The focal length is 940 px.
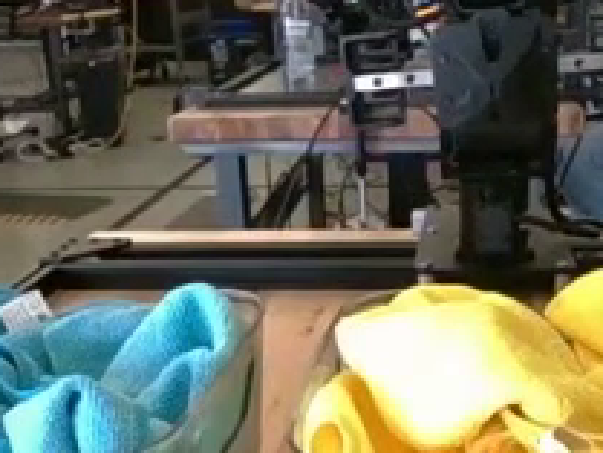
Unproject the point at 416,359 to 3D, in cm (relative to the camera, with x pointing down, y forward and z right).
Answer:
(4.3, 30.1, 3.8)

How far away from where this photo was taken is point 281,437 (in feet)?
1.712

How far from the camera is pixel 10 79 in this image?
202.78 inches

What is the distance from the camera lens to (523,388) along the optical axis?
28.0 cm

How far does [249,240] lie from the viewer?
0.869 m

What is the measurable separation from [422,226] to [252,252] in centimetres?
15.2

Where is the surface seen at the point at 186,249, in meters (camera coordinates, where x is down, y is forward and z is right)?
(0.023, 0.857, -0.100)

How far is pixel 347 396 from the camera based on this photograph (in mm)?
306

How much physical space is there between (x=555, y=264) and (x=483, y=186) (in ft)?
0.275

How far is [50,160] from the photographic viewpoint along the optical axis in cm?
506.7

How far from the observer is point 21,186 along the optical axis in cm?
456.4

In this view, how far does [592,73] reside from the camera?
0.609 m

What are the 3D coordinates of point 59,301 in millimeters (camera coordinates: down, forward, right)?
(63, 782, -192)

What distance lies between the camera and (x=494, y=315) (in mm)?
307
